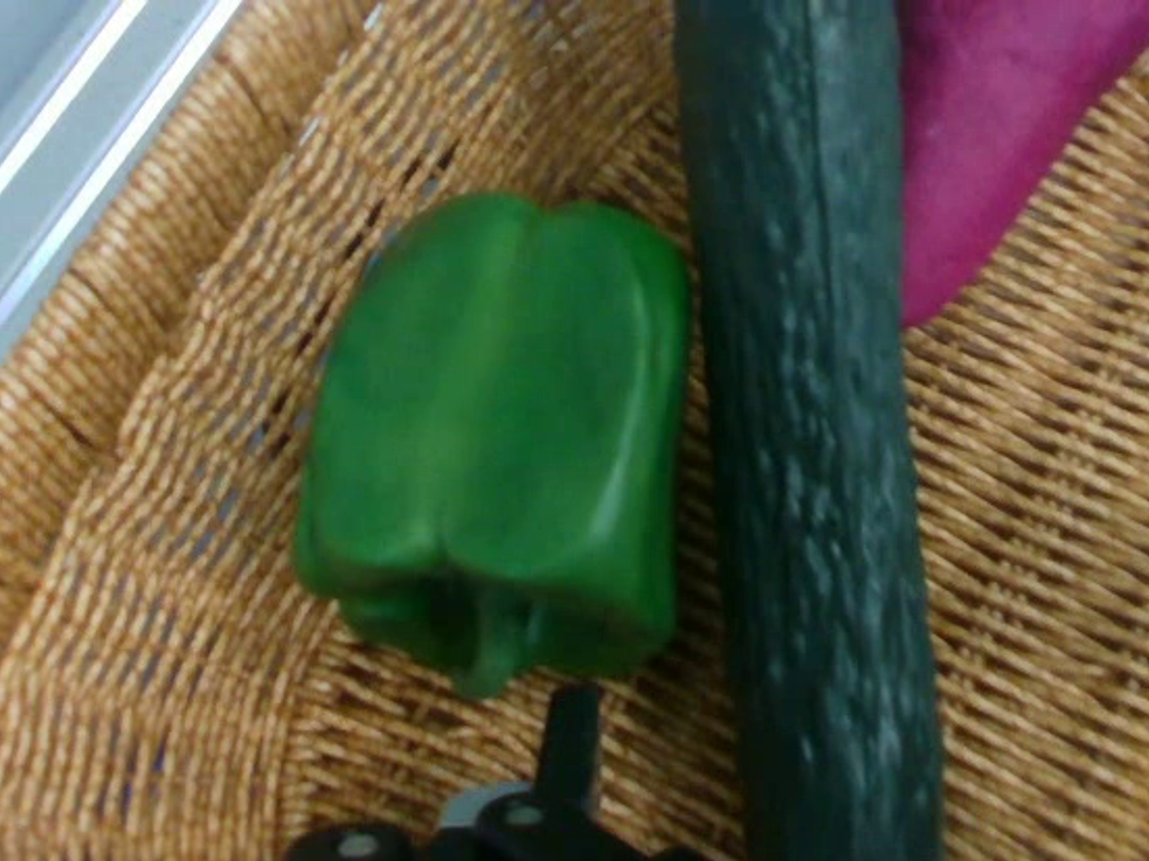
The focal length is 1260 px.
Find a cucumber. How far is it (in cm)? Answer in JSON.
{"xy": [792, 82], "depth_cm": 19.3}
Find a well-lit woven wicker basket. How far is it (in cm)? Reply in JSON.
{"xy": [1125, 389], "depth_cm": 25.3}
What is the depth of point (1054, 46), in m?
0.24
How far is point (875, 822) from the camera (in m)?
0.20
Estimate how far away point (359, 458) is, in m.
0.21
